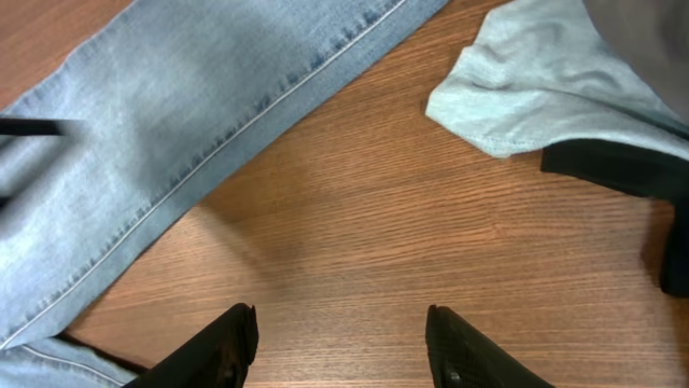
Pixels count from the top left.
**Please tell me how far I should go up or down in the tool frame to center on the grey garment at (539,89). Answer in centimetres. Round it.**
up 4

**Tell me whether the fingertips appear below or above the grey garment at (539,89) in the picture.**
Below

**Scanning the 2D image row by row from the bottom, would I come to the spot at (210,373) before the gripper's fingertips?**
Yes

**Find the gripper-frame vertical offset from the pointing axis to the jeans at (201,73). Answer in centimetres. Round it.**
up 4

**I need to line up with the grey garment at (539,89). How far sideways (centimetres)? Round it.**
right 11

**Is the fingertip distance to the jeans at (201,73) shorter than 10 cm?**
No

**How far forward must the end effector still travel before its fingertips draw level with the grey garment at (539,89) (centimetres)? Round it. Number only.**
13

